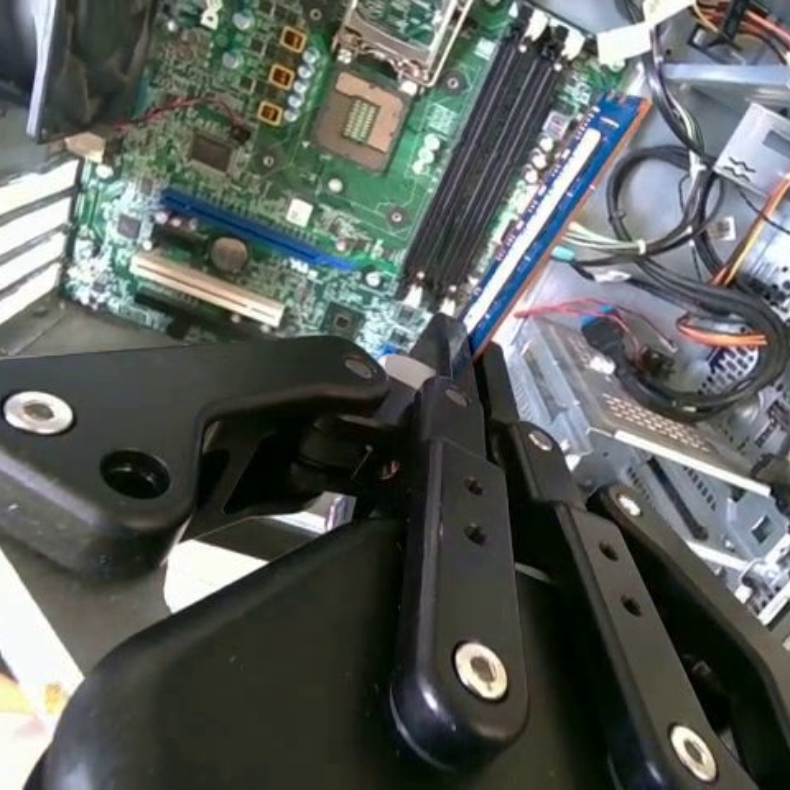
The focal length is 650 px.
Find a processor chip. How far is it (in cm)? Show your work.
Location: (361, 116)
Endpoints: (323, 103), (398, 137)
Span in pixels = √((398 - 323)² + (137 - 103)²) = 82 px
Physical span ≈ 4.2 cm
Distance = focal length · physical span / span in pixels = 650 · 4.2 / 82 = 33.3 cm
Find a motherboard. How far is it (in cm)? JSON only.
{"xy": [325, 165], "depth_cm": 35.2}
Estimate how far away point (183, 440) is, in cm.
7.9
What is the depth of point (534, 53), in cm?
32.8
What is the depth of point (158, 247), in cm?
36.8
